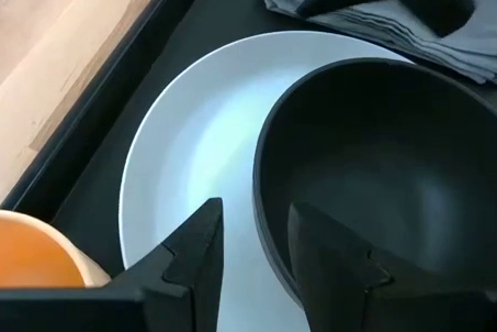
Tell me the sideways distance I'd have to cover to line up with the white plate seen at <190, 159>.
Answer: Left 0.033 m
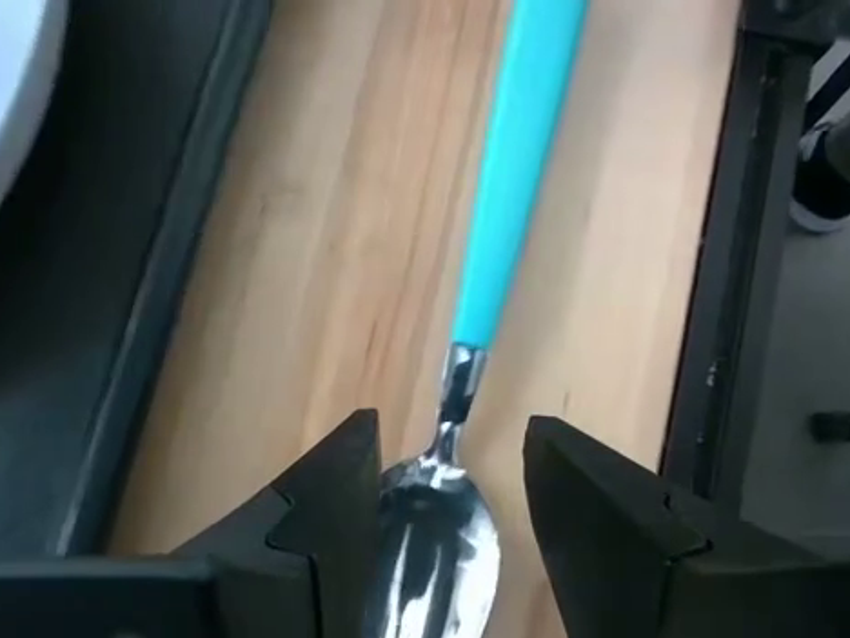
Tell me the sideways distance I'd have to cover to line up with the teal-handled spoon seen at <513, 164>.
Answer: Right 0.018 m
